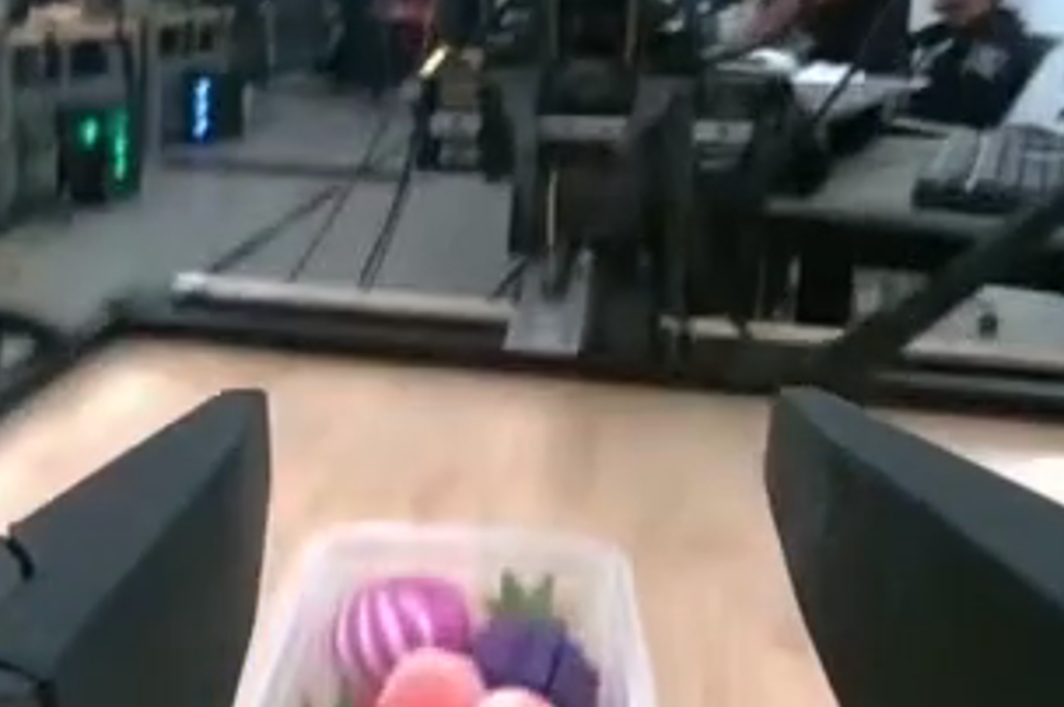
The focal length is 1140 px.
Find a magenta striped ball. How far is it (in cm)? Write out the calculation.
Location: (404, 614)
Endpoints: (335, 654), (462, 595)
Size in pixels = √((462 − 335)² + (654 − 595)²) = 140 px
Physical size ≈ 4.9 cm
Distance from the camera = focal length × physical size ÷ size in pixels = 1140 × 4.9 ÷ 140 = 39.9 cm
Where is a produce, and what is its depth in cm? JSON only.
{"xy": [530, 656], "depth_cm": 36.8}
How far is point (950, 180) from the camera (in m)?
1.060
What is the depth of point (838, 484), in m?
0.091
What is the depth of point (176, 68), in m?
4.739
